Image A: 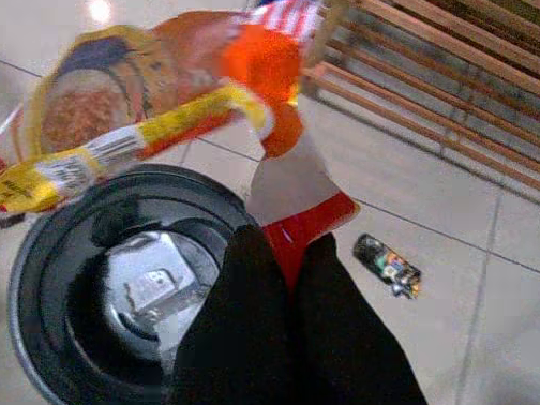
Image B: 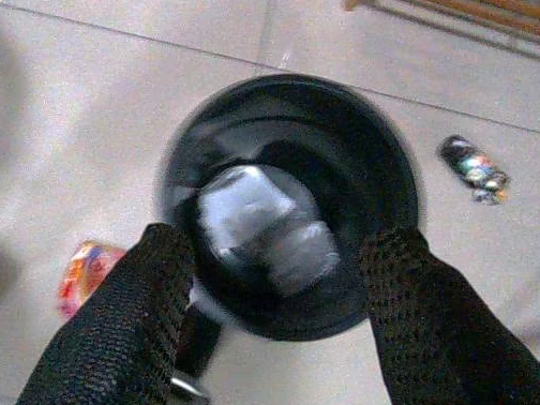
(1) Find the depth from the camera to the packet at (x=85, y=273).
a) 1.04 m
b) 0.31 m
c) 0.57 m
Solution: c
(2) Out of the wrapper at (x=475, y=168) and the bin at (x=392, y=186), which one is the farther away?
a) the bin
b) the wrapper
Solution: b
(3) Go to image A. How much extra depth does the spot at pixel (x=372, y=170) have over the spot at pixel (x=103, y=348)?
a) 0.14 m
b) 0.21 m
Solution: b
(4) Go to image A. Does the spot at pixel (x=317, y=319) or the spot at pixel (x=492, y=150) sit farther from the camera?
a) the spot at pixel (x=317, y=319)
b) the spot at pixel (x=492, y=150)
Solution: b
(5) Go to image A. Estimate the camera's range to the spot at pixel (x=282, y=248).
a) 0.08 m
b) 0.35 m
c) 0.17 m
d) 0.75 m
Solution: a
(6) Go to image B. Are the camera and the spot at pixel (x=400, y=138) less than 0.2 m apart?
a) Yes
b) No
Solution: b
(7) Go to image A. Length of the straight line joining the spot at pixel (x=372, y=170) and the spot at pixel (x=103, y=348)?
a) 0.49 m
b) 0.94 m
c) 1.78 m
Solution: a
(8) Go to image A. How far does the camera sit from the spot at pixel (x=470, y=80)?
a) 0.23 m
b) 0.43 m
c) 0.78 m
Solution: c
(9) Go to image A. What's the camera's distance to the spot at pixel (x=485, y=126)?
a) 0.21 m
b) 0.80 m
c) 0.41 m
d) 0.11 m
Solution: b
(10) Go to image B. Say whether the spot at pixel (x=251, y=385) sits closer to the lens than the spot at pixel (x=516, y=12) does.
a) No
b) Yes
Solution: b
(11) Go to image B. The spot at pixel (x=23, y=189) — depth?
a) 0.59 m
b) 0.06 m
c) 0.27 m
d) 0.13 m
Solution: a
